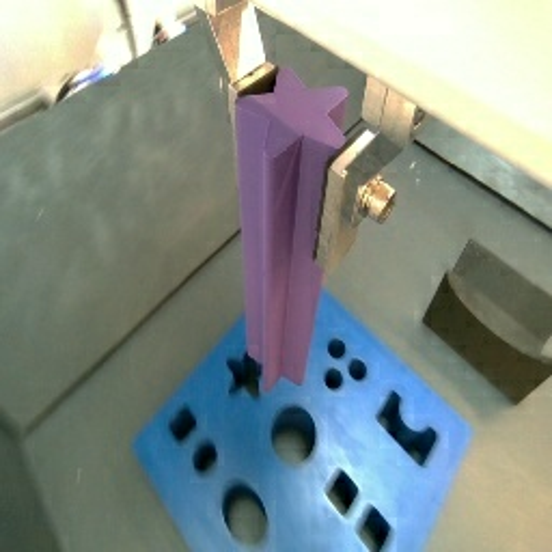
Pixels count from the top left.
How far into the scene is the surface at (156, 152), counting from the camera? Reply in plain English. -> The surface at (156, 152) sits about 42.7 cm away.
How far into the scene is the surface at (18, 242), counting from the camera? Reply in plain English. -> The surface at (18, 242) sits about 36.4 cm away.
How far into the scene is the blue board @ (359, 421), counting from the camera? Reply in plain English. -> The blue board @ (359, 421) sits about 32.2 cm away.
